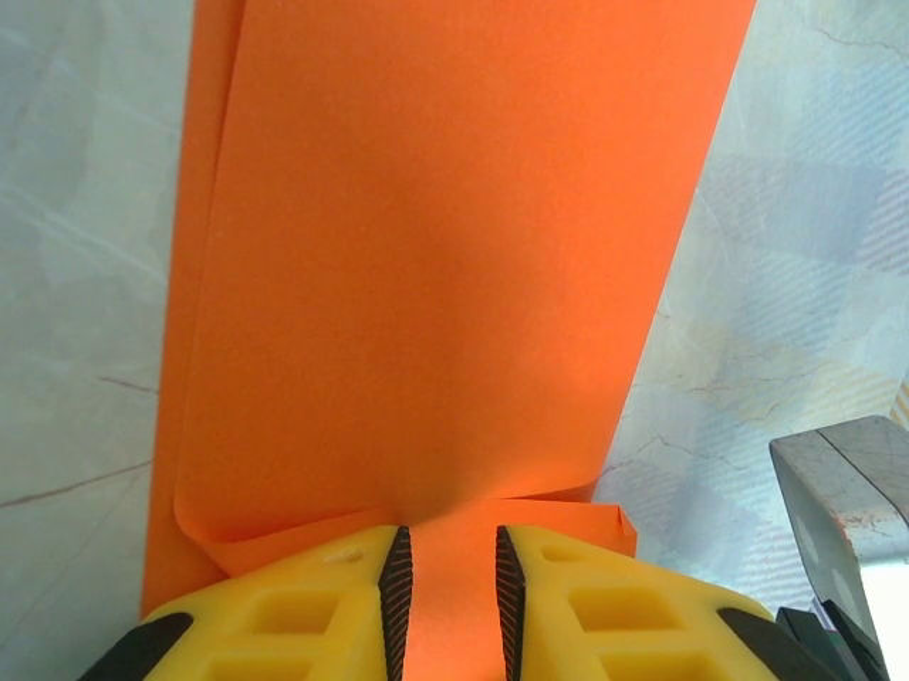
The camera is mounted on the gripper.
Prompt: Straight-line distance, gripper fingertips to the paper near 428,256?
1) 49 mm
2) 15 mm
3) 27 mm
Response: 1

